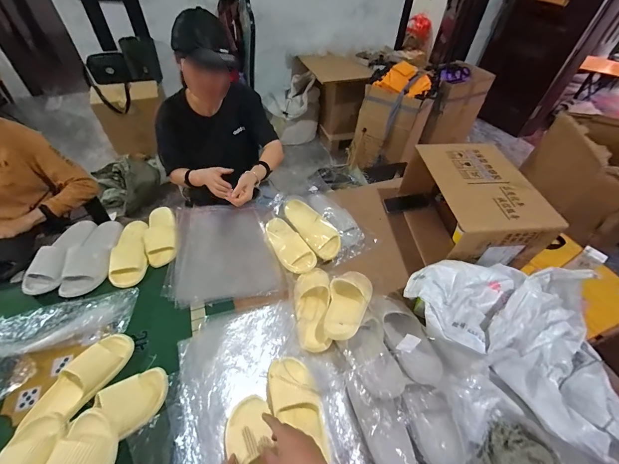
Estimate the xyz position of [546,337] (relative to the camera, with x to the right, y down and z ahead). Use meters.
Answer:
(0.545, 0.242, 0.643)

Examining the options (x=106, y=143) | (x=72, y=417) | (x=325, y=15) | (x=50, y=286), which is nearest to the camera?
(x=72, y=417)

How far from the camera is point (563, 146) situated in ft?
4.798

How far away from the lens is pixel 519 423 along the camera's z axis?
576 millimetres

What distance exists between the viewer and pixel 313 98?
214.7cm

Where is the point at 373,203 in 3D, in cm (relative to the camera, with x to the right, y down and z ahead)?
(25.0, -11.0, 109.4)

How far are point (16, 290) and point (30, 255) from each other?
108mm

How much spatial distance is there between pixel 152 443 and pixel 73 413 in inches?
7.57

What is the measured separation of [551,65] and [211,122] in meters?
2.412

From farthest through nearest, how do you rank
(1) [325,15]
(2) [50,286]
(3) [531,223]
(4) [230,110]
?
(1) [325,15]
(4) [230,110]
(2) [50,286]
(3) [531,223]

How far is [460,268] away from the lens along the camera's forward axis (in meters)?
0.715

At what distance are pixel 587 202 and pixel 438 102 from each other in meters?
0.938

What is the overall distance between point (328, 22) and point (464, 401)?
227.4cm

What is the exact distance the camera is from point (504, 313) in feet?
2.015

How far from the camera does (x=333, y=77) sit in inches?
79.31

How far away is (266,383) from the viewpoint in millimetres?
650

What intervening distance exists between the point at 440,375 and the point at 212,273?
0.659 m

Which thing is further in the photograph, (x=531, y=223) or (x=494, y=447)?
(x=531, y=223)

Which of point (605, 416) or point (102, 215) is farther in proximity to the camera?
point (102, 215)

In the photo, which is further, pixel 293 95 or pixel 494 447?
pixel 293 95

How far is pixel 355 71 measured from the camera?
77.98 inches

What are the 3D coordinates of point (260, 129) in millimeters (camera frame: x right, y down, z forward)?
(-174, -369, 1006)

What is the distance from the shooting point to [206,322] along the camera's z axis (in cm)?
74.9
